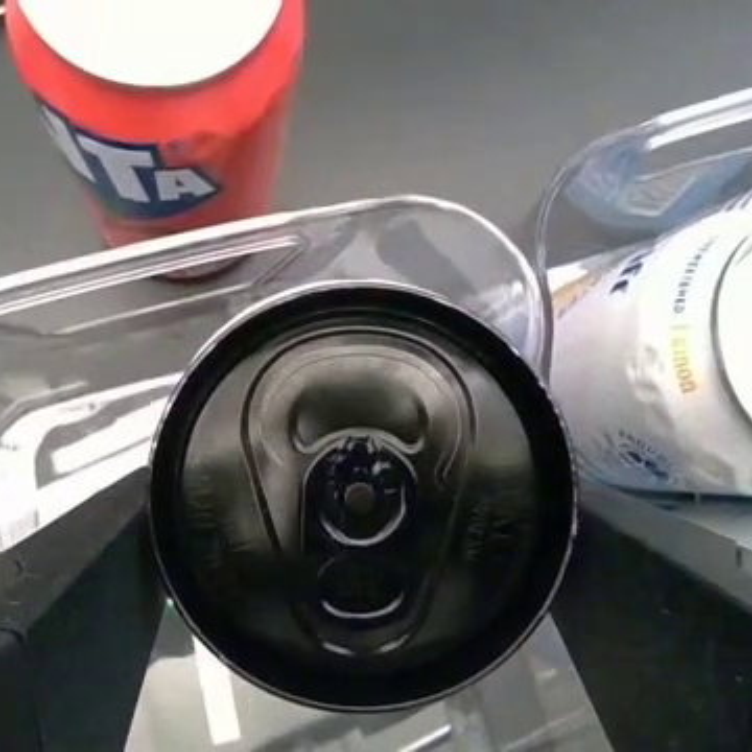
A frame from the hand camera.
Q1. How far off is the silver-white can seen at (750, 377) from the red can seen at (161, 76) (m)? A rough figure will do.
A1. Around 0.13 m, point to point.

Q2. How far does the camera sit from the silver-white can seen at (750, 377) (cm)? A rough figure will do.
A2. I'd estimate 13 cm.

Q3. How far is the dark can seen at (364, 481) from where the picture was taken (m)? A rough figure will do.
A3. Estimated at 0.09 m.

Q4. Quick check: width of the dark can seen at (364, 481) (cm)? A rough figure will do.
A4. Roughly 6 cm.

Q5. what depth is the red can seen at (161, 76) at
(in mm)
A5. Estimated at 131 mm.

